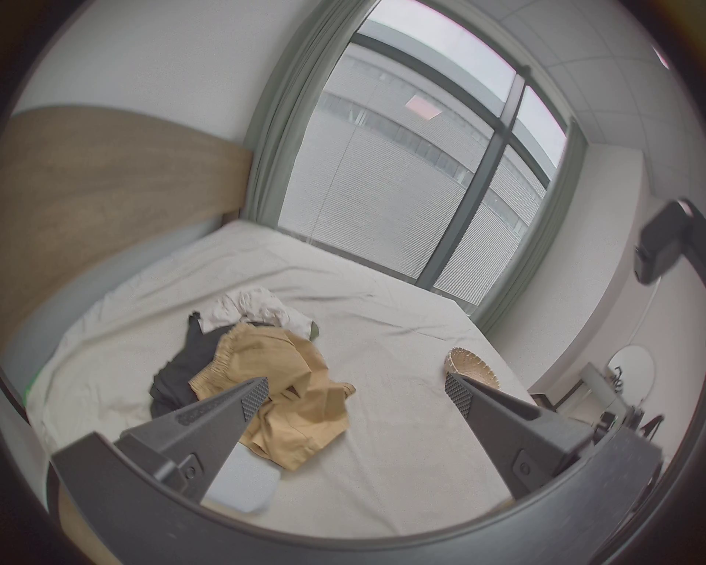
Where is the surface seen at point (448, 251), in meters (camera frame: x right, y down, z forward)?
(0.804, -0.264, 1.485)

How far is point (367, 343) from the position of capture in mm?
671

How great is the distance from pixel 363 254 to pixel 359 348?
3.298 feet

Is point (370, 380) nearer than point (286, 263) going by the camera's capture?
Yes

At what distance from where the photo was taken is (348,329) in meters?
0.699

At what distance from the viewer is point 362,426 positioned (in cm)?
39.2

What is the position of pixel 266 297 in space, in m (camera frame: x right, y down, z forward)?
(-0.259, 0.045, 0.545)

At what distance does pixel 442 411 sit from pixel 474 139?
1.912m

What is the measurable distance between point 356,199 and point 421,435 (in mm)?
1395

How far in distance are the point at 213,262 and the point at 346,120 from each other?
4.111 ft

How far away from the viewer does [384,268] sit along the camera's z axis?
1.614m

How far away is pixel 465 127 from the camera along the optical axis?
1149 mm

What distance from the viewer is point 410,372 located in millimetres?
622

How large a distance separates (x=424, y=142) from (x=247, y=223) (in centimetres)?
141.5

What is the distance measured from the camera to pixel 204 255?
653 mm

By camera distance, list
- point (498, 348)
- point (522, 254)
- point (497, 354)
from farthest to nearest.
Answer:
point (498, 348), point (522, 254), point (497, 354)

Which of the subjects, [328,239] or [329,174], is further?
[328,239]

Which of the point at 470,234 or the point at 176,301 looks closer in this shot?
the point at 176,301

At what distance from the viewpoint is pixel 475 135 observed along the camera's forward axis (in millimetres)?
1181

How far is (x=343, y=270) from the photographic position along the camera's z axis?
117.5 centimetres

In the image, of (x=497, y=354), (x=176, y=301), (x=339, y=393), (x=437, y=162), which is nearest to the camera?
(x=339, y=393)

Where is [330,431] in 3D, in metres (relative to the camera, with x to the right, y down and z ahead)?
(-0.042, 0.291, 0.314)

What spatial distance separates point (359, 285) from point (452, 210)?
1.108 m
